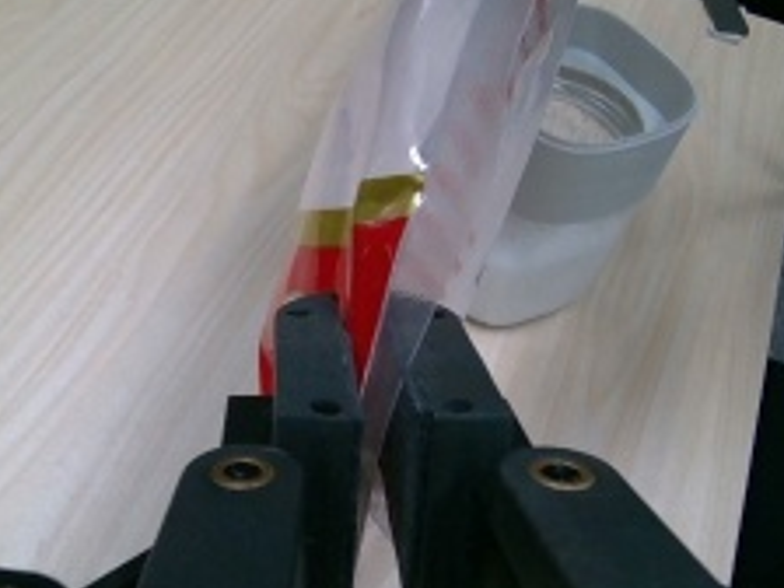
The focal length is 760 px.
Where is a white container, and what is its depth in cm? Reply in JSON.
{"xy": [624, 103], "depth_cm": 28.6}
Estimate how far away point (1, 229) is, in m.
0.341
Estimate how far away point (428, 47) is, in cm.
9.9
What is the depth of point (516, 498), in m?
0.074
